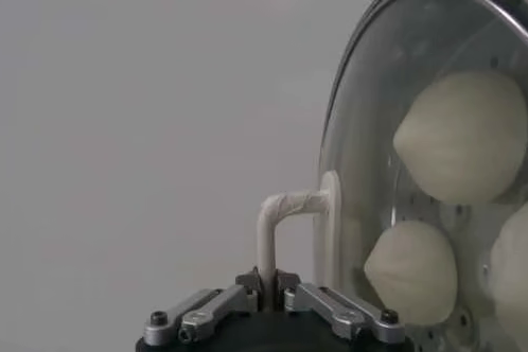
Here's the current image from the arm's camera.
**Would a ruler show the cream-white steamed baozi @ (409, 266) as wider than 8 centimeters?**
no

